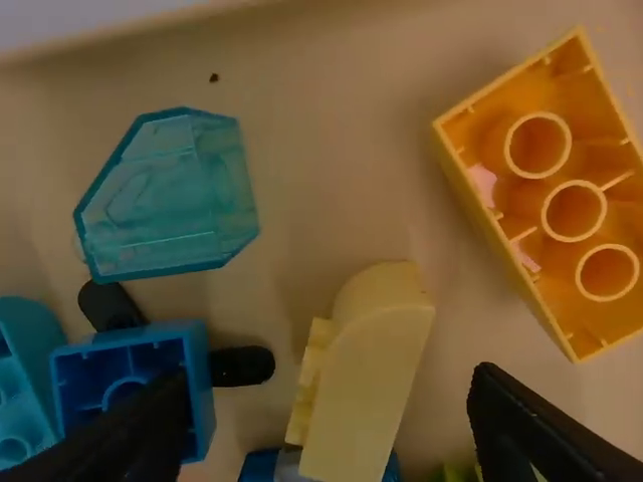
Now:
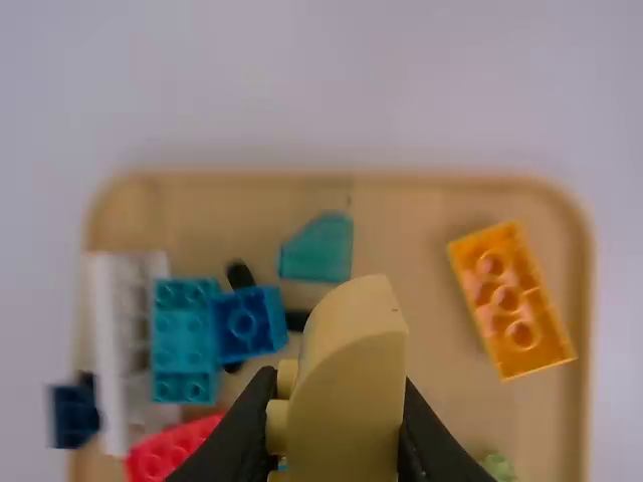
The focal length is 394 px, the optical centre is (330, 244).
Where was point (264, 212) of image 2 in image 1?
[66, 140]
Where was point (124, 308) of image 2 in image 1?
out of view
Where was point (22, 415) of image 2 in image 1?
out of view
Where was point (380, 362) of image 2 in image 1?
moved
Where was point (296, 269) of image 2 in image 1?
[130, 250]
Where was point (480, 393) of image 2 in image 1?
[520, 363]
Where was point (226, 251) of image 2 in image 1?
[28, 230]
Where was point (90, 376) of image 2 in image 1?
out of view
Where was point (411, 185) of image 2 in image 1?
[329, 12]
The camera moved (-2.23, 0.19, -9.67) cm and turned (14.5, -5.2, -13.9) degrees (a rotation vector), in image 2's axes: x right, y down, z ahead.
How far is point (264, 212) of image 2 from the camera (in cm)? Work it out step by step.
In image 1: (66, 140)
Lens distortion: small
Corrected for the turn = (66, 140) rotated by (-14.5, 5.2, 13.9) degrees = (144, 194)
Parallax in x = 144 − 264 = -120 px
Pixels from centre = 144 − 330 = -186 px
Depth = (focal length × move right − pixels from centre × move ahead) / parallax = (394 × (-2.23) − (-186) × (-9.67)) / (-120) = (-878.62 − 1798.62) / (-120) = -2677.24 / (-120) = 22.3 cm
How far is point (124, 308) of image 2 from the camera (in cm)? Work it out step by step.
In image 1: out of view, so can't triangulate
Estimated depth ≈ 19.8 cm
